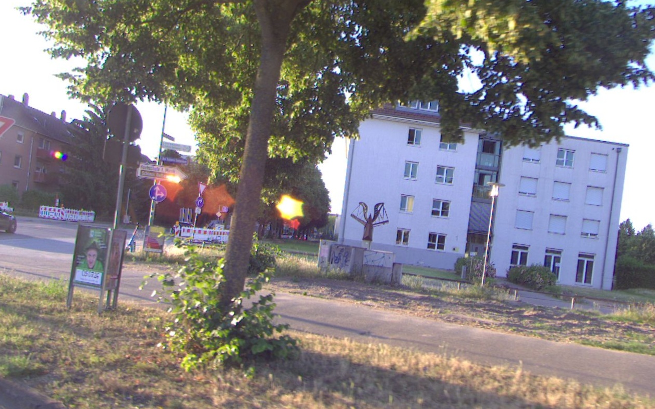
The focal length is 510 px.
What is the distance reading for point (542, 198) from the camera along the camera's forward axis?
41.9m

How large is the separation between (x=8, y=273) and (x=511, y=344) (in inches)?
434

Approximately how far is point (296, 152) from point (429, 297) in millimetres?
9872

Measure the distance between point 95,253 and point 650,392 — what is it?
7978 mm

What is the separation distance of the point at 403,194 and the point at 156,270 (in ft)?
94.0

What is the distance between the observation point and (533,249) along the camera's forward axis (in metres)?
41.6

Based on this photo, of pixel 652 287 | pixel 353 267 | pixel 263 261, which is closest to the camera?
pixel 263 261

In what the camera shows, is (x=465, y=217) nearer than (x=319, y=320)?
No

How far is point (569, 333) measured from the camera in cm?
1120

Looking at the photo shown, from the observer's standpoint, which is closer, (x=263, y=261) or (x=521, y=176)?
(x=263, y=261)

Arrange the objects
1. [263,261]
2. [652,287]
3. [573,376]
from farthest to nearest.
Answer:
[652,287]
[263,261]
[573,376]

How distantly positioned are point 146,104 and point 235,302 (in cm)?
361

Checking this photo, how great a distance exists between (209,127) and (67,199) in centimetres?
5748

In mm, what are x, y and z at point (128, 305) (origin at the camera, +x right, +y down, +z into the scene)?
(-3590, 1776, 9650)

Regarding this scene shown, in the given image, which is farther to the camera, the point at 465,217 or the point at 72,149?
the point at 72,149

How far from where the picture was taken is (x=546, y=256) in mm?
41658

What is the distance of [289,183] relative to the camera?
16.8 meters

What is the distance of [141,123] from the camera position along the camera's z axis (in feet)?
28.6

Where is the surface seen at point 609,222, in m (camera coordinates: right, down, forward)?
(23.82, 1.39, 41.44)

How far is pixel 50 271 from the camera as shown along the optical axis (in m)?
13.5

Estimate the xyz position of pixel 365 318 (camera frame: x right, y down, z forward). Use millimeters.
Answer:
(803, 2293, 10547)

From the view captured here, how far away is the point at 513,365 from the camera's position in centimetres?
718

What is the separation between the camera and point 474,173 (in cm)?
4241
